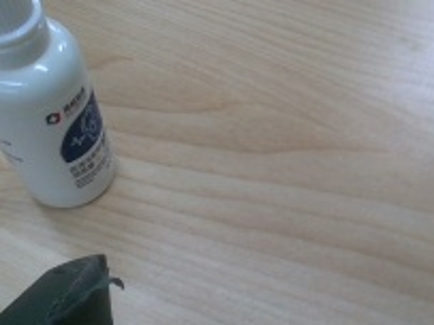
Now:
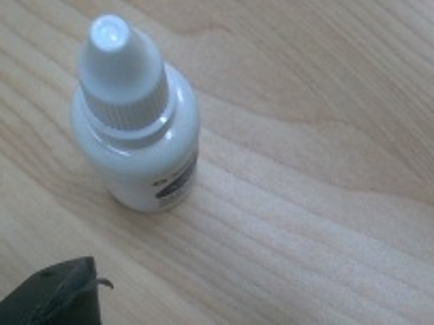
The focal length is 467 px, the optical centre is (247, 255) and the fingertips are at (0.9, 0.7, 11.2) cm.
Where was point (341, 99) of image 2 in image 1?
[241, 87]
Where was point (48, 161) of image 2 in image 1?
out of view
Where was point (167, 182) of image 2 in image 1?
[64, 124]
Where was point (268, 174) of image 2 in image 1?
[186, 155]
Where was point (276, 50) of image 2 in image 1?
[174, 64]
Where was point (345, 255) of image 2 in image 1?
[286, 209]
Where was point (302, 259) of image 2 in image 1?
[243, 221]
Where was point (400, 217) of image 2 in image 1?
[327, 165]
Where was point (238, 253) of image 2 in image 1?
[172, 228]
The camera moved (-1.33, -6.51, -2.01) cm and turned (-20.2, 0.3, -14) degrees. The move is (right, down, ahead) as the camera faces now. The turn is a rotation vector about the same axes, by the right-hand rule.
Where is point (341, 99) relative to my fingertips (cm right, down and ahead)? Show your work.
Same point in image 1: (241, 87)
Lens distortion: small
With the camera's turn undone = (241, 87) rotated by (20.2, -0.3, 14) degrees = (310, -130)
Parallax in y = -130 - 99 = -229 px
Pixels from centre = -130 - 255 = -385 px
Depth = (focal length * move down - pixels from centre * move ahead) / parallax = (467 * (-6.51) - (-385) * (-2.01)) / (-229) = (-3040.17 - 773.85) / (-229) = -3814.02 / (-229) = 16.7 cm
Right of the camera = (x - centre x) * depth / focal length = (341 - 247) * 16.7 / 467 = 3.4 cm
Down from the camera = (y - centre y) * depth / focal length = (99 - 255) * 16.7 / 467 = -5.6 cm
Offset = (right, down, depth) - fingertips = (3.4, -5.6, 16.7) - (0.9, 0.7, 11.2) = (2.5, -6.3, 5.5) cm
Between the fingers? no
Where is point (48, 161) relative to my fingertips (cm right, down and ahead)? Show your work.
Same point in image 1: out of view, so can't triangulate
Depth: about 15.3 cm
Right of the camera = (x - centre x) * depth / focal length = (48 - 247) * 15.3 / 467 = -6.5 cm
Down from the camera = (y - centre y) * depth / focal length = (161 - 255) * 15.3 / 467 = -3.1 cm
Offset = (right, down, depth) - fingertips = (-6.5, -3.1, 15.3) - (0.9, 0.7, 11.2) = (-7.4, -3.8, 4.1) cm
Between the fingers? no
